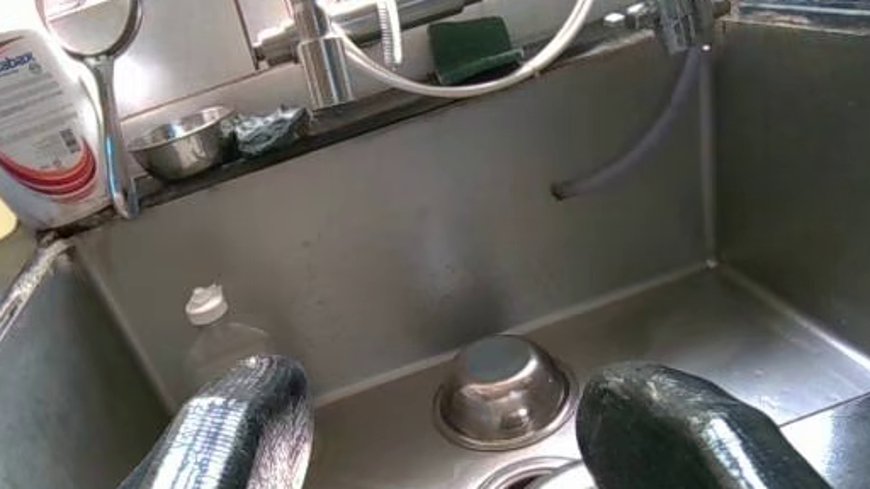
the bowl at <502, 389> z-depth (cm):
53
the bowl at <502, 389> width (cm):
11
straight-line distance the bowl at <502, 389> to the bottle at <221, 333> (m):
0.22
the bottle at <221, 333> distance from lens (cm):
50
